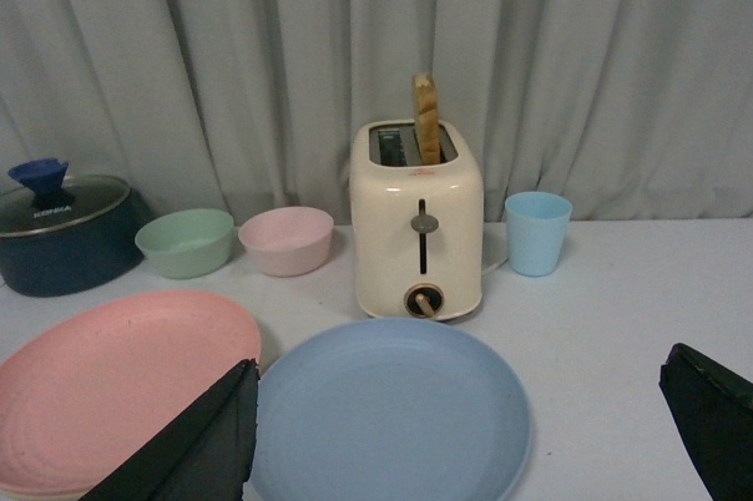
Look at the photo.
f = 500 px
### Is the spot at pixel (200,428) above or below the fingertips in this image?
below

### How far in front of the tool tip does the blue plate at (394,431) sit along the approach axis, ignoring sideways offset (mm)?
200

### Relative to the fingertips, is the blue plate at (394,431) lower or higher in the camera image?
lower

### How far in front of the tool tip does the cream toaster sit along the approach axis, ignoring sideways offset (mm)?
332

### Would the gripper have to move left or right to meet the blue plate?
left

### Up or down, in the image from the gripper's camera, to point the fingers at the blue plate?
down

